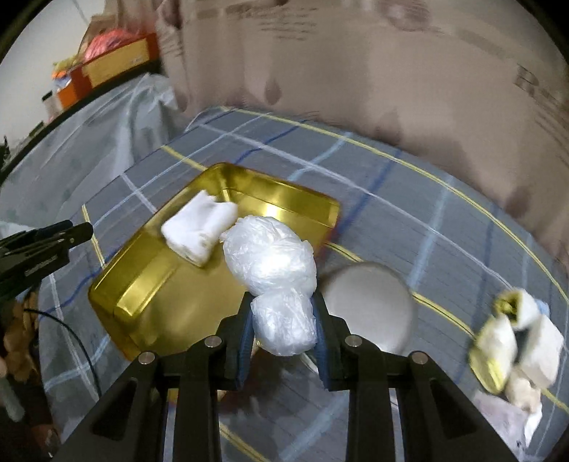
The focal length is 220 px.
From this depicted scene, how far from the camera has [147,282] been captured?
0.22 meters

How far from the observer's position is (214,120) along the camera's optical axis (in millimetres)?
481

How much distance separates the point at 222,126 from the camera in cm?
45.3

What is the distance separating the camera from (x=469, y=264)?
219 millimetres

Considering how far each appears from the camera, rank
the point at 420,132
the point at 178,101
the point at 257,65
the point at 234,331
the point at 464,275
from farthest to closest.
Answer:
1. the point at 178,101
2. the point at 257,65
3. the point at 420,132
4. the point at 464,275
5. the point at 234,331

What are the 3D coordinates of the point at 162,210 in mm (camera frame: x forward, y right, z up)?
(225, -137, 24)

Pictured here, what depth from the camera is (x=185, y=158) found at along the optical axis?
0.38m

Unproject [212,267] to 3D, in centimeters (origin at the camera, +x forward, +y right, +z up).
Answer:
(23.0, -7.8, -3.9)

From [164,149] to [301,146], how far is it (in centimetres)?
29.1

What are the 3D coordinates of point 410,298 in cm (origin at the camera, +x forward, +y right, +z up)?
(16.1, 10.6, -5.6)

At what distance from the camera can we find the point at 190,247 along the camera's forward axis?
216mm

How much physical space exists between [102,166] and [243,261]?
845mm

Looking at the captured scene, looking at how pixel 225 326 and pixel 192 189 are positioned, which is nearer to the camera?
pixel 225 326

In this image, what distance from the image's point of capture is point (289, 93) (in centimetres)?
42.6

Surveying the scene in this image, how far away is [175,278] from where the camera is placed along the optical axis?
221 mm

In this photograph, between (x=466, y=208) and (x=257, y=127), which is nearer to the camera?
(x=466, y=208)

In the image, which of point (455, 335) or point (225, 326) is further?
point (455, 335)

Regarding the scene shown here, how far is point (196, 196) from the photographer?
0.830ft

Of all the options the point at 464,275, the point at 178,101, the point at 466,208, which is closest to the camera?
the point at 464,275

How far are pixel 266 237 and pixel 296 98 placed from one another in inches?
16.89

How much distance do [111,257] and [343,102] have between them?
46.0 centimetres

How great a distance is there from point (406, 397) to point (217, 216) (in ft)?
0.77

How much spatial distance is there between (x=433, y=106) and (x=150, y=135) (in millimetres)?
871
